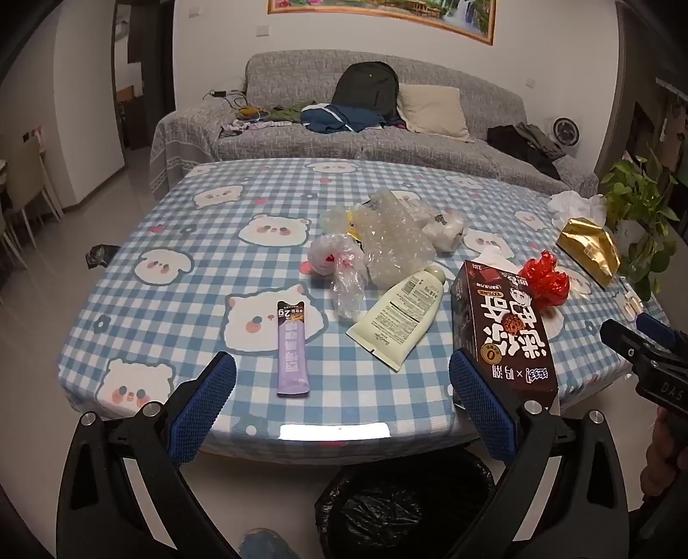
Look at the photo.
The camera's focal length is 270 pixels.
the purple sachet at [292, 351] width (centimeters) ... 2.5
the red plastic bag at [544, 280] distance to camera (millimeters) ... 258
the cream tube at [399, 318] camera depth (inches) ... 10.0
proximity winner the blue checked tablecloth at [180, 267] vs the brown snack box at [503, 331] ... brown snack box
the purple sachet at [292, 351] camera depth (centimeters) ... 22.3
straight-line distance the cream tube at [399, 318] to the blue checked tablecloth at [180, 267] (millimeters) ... 277
